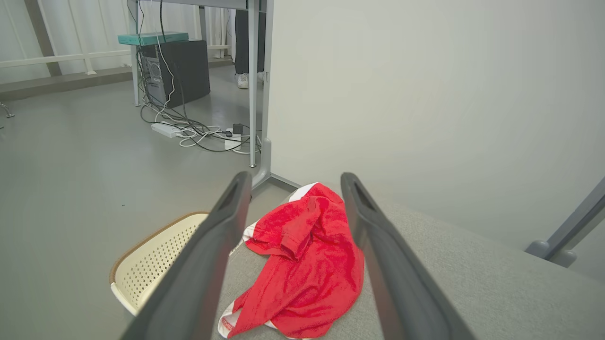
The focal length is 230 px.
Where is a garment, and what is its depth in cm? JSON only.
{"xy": [305, 289], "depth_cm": 29.5}
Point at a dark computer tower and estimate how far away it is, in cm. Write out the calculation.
Position in the image: (185, 53)
Opposite edges: (143, 77), (208, 71)
Size in the image = sqrt((208 - 143)^2 + (77 - 71)^2) = 65 px
Real size ≈ 53.0 cm
Distance from the camera = focal length * real size / size in the image = 230 * 53.0 / 65 = 187.5 cm
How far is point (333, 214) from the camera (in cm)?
37.4
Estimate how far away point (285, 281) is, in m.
0.305
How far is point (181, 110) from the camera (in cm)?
187.3
